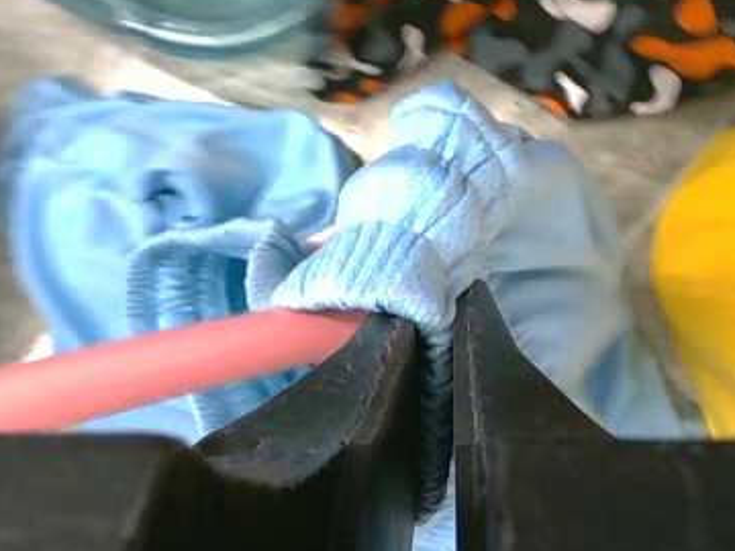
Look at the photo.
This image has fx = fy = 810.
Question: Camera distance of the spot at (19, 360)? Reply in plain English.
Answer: The camera is 48.0 centimeters from the spot at (19, 360).

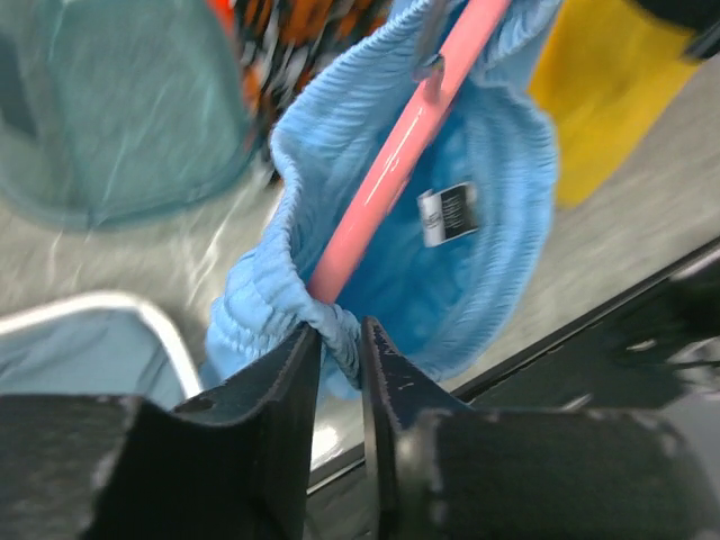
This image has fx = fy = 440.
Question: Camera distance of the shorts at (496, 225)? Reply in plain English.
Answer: The camera is 23.9 centimeters from the shorts at (496, 225).

